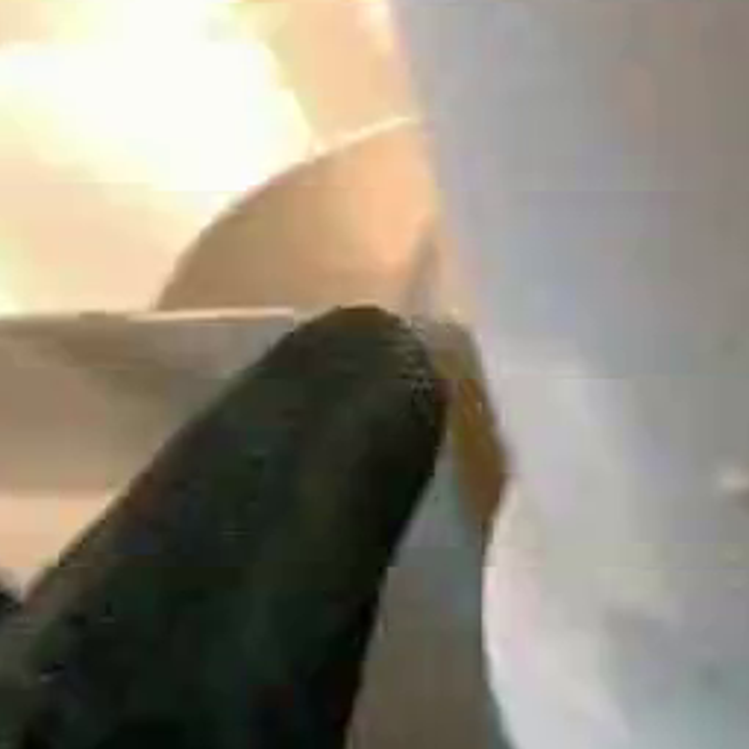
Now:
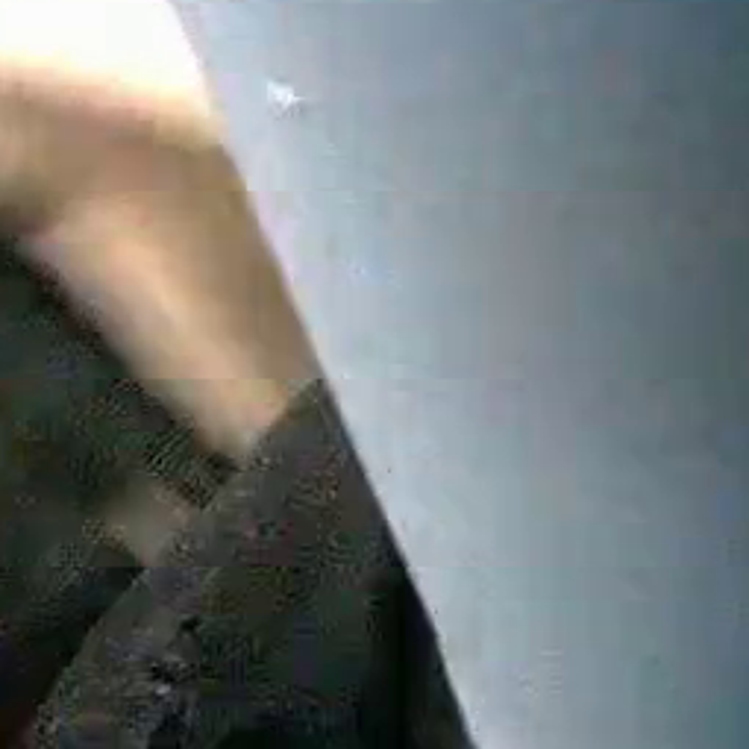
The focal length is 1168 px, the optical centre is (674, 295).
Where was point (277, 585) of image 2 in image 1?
on the gripper
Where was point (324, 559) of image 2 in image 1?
on the gripper
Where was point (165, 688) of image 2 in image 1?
on the gripper
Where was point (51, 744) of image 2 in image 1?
on the gripper
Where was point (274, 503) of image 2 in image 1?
on the gripper
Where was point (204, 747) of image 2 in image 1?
on the gripper
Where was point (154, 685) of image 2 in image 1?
on the gripper
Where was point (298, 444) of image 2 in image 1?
on the gripper
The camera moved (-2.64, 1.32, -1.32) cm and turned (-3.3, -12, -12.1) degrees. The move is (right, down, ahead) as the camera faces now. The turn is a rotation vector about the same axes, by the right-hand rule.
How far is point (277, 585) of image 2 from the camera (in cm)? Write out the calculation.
Match in image 1: it moves with the camera, so can't triangulate
Depth: about 7.2 cm
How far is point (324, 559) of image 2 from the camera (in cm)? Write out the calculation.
Match in image 1: it moves with the camera, so can't triangulate
Depth: about 7.5 cm
